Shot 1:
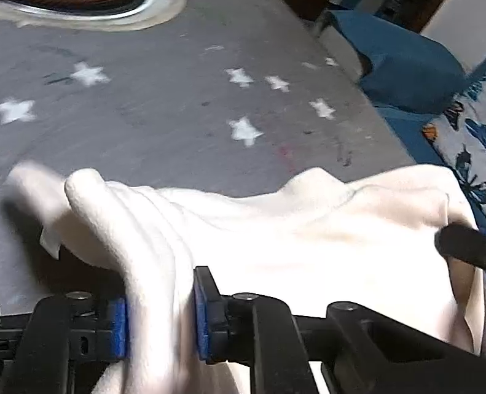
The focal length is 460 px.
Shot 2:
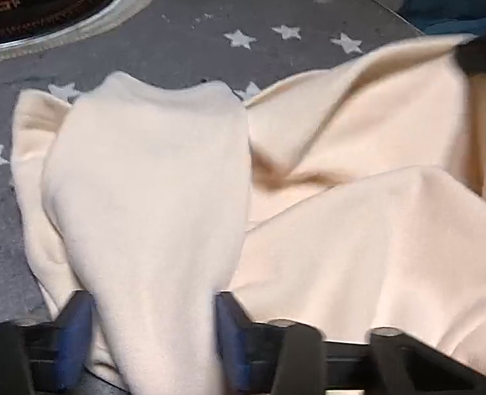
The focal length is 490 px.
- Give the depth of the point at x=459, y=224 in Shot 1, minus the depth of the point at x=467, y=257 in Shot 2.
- 0.037 metres
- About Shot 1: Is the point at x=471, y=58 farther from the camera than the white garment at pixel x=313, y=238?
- yes
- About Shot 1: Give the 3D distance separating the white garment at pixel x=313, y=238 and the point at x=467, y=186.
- 1.325 metres
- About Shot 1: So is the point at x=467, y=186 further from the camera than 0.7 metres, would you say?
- yes
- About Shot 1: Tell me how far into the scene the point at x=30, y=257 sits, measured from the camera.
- 0.191 metres
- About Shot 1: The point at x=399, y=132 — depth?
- 1.321 metres
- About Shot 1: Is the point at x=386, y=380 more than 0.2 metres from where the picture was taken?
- no
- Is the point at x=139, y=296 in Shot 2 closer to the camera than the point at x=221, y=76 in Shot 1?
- yes
